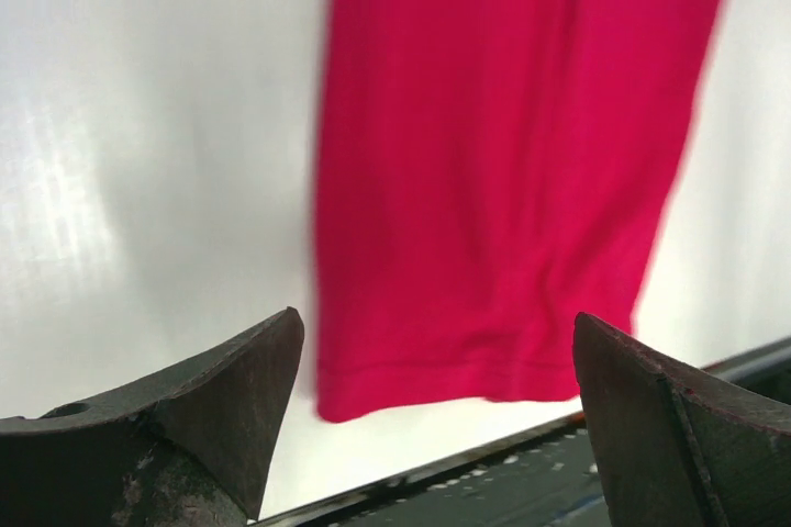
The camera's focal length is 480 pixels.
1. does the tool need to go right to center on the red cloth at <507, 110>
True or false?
True.
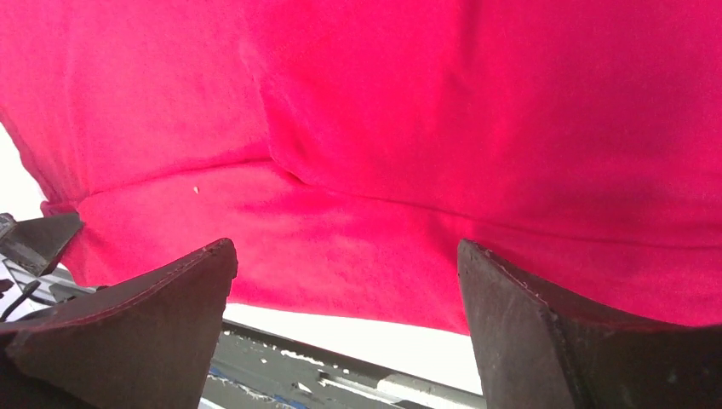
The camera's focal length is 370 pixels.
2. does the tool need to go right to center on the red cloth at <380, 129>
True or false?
True.
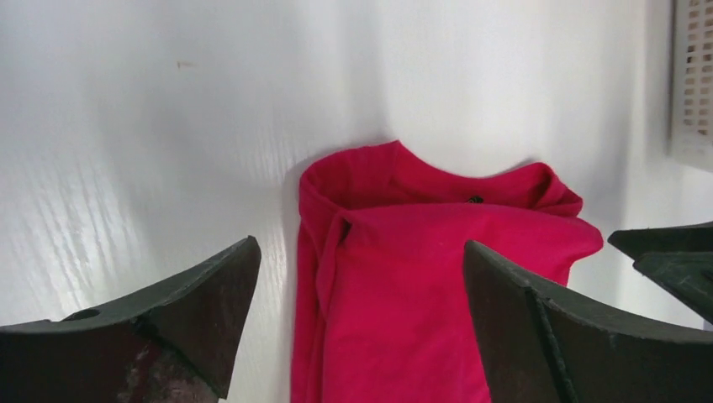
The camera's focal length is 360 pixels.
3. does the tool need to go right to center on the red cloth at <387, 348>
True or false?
True.
